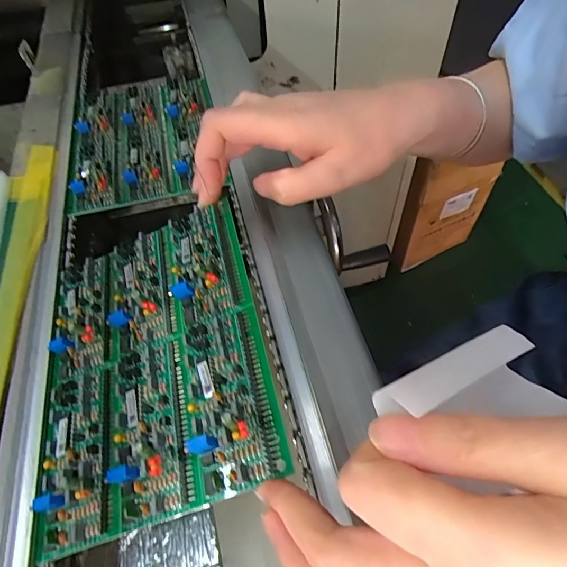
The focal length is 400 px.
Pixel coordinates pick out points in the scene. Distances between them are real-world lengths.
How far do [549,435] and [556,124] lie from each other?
25.0cm

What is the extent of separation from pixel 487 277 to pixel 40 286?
4.670 feet

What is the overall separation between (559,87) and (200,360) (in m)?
0.28

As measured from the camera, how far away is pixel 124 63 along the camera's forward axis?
62.7 centimetres

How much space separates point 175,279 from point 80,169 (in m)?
0.17

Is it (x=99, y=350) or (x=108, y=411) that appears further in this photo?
(x=99, y=350)

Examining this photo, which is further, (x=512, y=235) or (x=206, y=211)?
(x=512, y=235)

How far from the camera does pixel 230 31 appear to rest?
502 millimetres

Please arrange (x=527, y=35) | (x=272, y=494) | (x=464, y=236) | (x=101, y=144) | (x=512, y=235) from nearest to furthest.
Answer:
1. (x=272, y=494)
2. (x=527, y=35)
3. (x=101, y=144)
4. (x=464, y=236)
5. (x=512, y=235)

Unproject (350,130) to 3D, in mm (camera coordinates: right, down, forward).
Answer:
(36, -81, 215)

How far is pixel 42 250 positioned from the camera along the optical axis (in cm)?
27.7

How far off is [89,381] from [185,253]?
8.8 centimetres

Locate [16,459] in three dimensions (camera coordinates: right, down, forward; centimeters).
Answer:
(-13.2, 8.7, 19.9)

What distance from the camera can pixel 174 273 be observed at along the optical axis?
235 mm

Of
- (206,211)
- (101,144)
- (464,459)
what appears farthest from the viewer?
(101,144)

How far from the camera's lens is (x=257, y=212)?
11.22 inches

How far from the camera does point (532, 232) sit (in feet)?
4.43

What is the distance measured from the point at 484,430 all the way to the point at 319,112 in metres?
0.17

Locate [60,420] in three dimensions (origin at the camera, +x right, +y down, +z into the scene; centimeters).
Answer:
(-11.6, 7.1, 21.0)

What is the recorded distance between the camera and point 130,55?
619 millimetres

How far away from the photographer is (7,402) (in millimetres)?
213

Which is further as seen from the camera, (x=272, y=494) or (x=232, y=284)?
(x=232, y=284)

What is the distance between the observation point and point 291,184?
21.8 centimetres
